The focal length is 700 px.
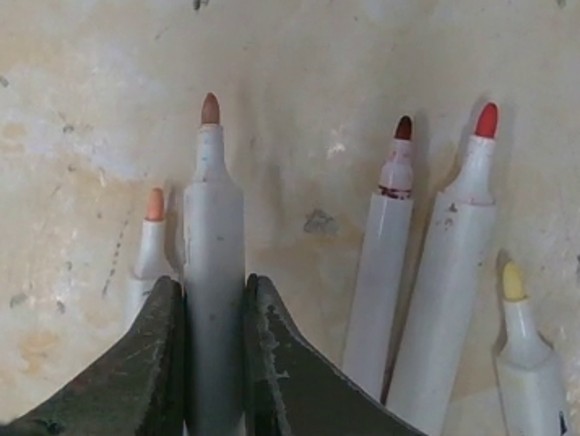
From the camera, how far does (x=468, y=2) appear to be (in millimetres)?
148

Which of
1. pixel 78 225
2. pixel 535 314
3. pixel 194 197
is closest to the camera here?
pixel 194 197

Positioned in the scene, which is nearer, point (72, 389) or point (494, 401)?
point (72, 389)

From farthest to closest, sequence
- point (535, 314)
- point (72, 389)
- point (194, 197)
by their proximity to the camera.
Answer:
point (535, 314), point (194, 197), point (72, 389)

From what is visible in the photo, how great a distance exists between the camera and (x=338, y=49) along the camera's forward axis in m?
0.155

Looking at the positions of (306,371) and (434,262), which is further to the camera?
(434,262)

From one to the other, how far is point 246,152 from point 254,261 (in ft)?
0.085

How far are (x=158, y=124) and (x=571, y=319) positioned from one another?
0.102 m

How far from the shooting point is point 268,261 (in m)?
0.167

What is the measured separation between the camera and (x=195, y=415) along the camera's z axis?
12.5 centimetres

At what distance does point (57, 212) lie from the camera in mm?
178

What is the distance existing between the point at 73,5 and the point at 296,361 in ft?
0.373

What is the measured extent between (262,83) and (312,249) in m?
0.040

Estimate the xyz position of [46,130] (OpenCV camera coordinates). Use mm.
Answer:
(-62, -22, 175)

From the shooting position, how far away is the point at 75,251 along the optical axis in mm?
179

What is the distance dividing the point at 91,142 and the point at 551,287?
0.367 feet

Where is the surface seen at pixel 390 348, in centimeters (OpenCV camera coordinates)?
(2.3, 3.0, 16.3)

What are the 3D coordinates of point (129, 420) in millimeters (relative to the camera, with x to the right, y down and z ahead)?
(-18, 22, 77)

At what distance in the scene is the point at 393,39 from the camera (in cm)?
15.2

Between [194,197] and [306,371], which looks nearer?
[306,371]

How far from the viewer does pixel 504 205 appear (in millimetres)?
153

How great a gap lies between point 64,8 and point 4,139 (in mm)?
38

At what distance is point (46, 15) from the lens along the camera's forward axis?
0.170 metres
